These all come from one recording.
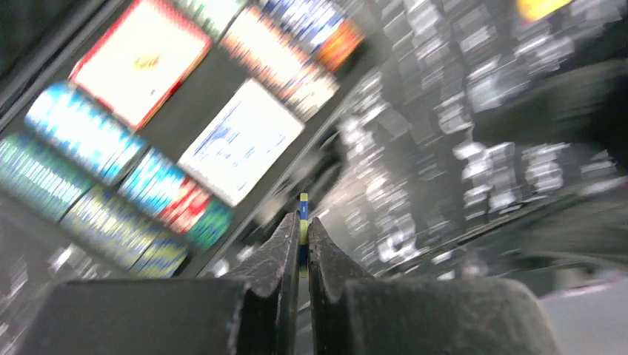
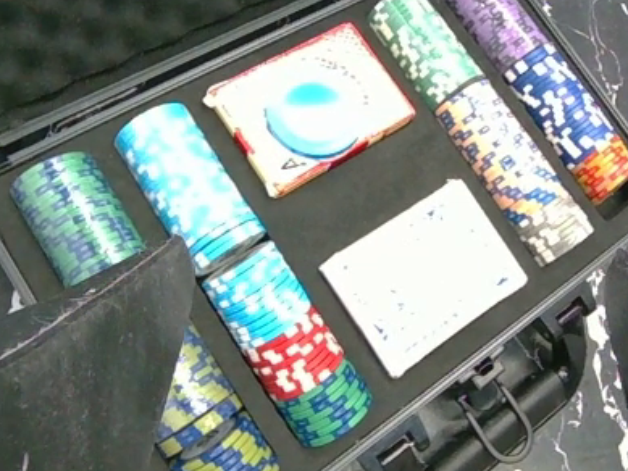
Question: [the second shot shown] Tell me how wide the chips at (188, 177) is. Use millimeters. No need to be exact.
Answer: 38 mm

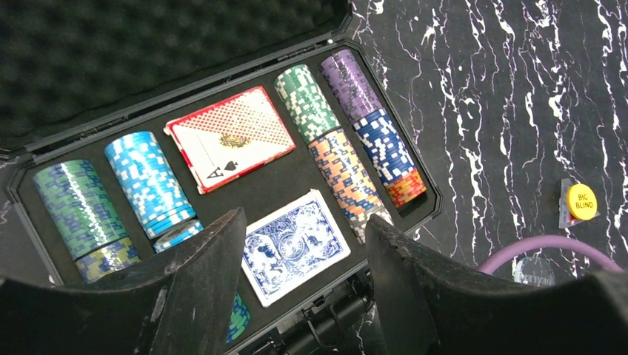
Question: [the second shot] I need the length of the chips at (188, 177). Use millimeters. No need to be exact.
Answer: 79 mm

